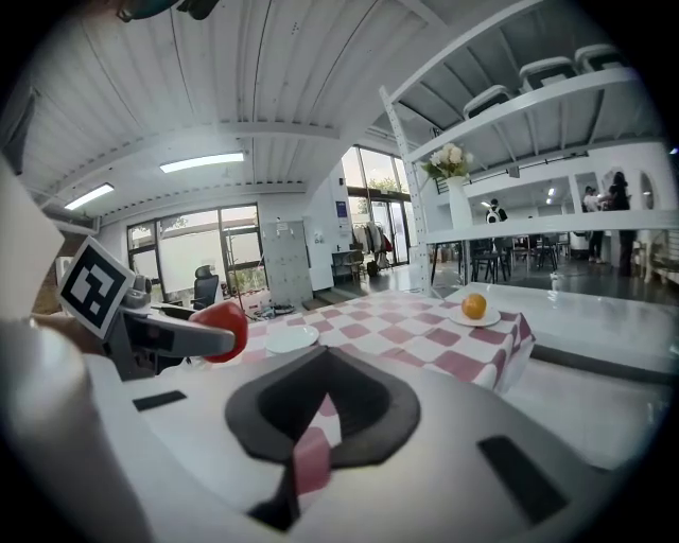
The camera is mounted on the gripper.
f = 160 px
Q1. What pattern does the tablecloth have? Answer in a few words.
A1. A checkered pattern

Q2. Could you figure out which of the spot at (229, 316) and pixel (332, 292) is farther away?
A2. That's pixel (332, 292).

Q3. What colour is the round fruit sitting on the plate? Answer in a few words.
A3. Orange

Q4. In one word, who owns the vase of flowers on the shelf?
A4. Unknown

